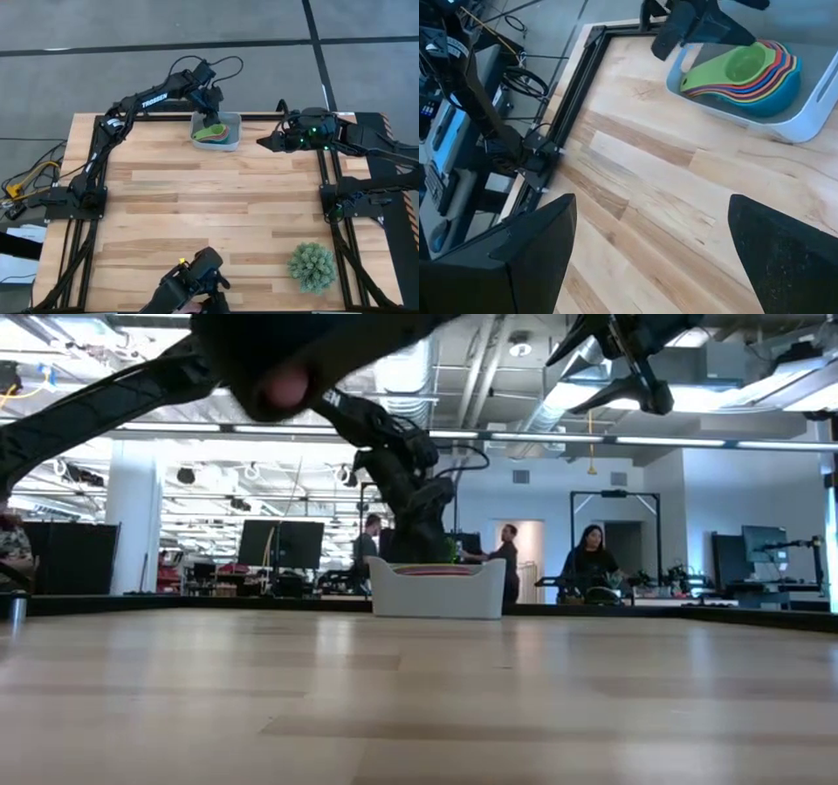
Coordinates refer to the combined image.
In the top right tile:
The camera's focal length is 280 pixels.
### Distance from the jaw tips to the basket at x=829, y=83 along the approach axis in cm? Use a full sentence.
Only counting the approach direction, the basket at x=829, y=83 is forward of the fingertip plane by 19.3cm.

### how much to move the arm left or right and up or down so it lines up with the basket at x=829, y=83
Use cm. Use a full sentence.
To center the basket at x=829, y=83 on the tool axis, the gripper moves 19.1cm to the right and 2.9cm up.

